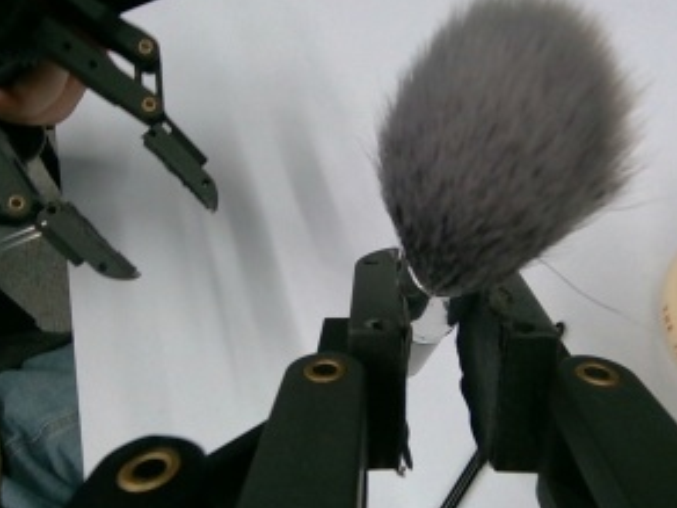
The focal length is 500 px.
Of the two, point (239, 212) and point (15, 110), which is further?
point (239, 212)

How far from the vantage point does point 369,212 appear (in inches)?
11.56

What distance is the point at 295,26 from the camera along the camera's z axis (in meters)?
0.393

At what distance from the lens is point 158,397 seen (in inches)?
10.71

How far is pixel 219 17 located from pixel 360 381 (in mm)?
425

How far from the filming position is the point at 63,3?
197mm

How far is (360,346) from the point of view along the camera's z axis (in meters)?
0.077

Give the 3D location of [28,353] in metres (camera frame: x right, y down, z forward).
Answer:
(-0.273, 0.088, 0.466)

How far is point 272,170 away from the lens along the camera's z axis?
12.92 inches

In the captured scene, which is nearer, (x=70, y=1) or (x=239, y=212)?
(x=70, y=1)

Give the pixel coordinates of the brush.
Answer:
[504,138]

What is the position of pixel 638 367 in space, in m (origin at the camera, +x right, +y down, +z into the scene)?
(0.135, 0.051, 0.215)

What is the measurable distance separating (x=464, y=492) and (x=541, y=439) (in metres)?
0.157

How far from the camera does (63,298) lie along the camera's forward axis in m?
1.216

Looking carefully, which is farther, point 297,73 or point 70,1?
point 297,73

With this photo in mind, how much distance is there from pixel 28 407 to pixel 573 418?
1.423 ft

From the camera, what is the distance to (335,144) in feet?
1.067

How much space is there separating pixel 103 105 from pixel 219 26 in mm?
111
